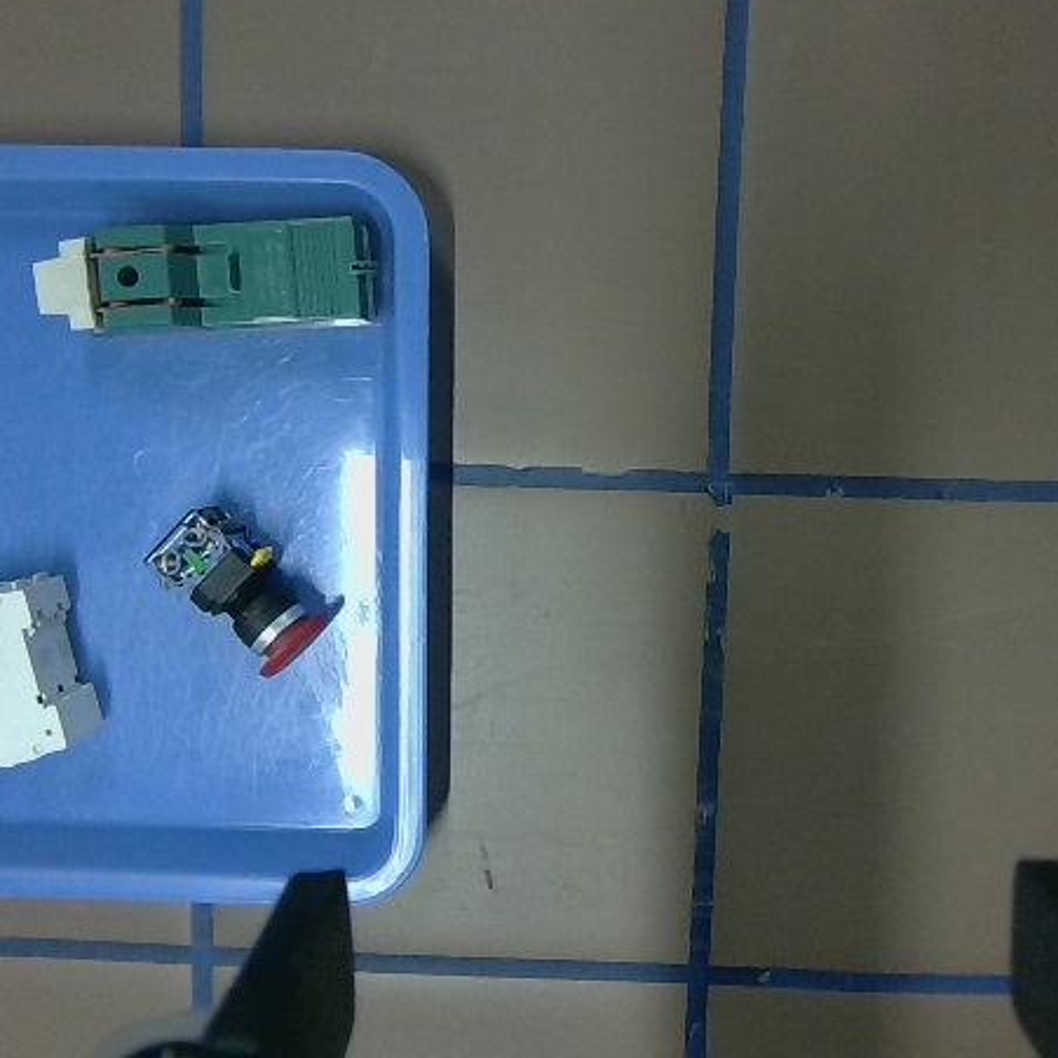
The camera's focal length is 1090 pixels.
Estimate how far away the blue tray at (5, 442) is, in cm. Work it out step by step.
True size ≈ 33.4 cm
Edge pixels: (130, 148), (130, 897)
Size in pixels = 897 − 148 = 749 px
Depth = focal length × true size / size in pixels = 1090 × 33.4 / 749 = 48.6 cm
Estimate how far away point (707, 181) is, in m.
0.482
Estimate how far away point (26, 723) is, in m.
0.478
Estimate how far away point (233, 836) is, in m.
0.516
